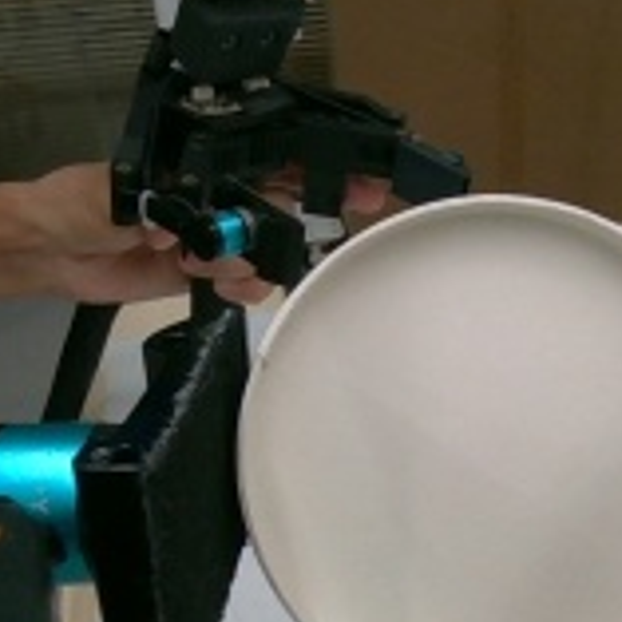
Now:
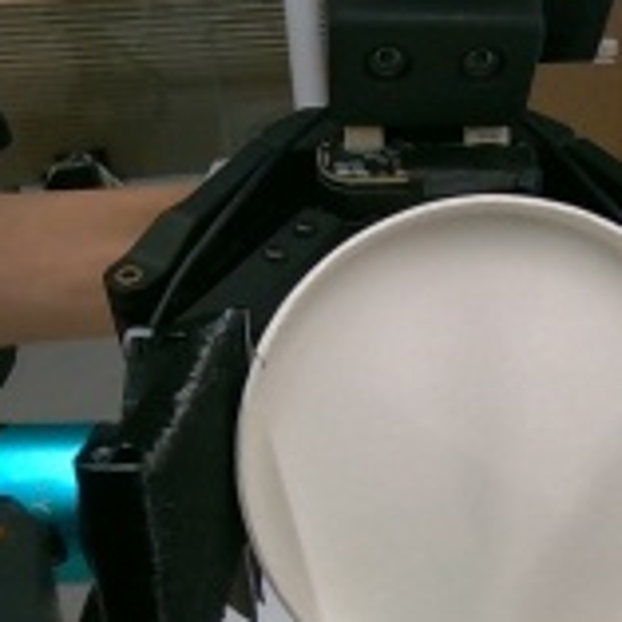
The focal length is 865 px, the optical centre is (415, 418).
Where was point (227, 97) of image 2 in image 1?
[104, 108]
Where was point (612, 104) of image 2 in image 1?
[487, 101]
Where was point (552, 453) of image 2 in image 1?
moved
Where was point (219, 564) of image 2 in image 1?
on the gripper
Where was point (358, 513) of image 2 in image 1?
moved
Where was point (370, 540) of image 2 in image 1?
moved
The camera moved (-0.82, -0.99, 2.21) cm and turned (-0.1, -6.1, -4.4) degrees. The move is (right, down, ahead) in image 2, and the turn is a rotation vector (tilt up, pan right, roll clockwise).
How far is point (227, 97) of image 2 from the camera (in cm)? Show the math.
Same point in image 1: (104, 108)
Lens distortion: small
Corrected for the turn = (104, 108) rotated by (0.1, 6.1, 4.4) degrees = (228, 97)
Parallax in x = 228 - 227 = 1 px, too small to triangulate
Estimated depth: about 265.8 cm
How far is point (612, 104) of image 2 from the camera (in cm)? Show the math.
Same point in image 1: (487, 101)
Lens distortion: small
Corrected for the turn = (487, 101) rotated by (0.1, 6.1, 4.4) degrees = (606, 104)
Parallax in x = 606 - 612 = -6 px, too small to triangulate
Estimated depth: about 167.8 cm
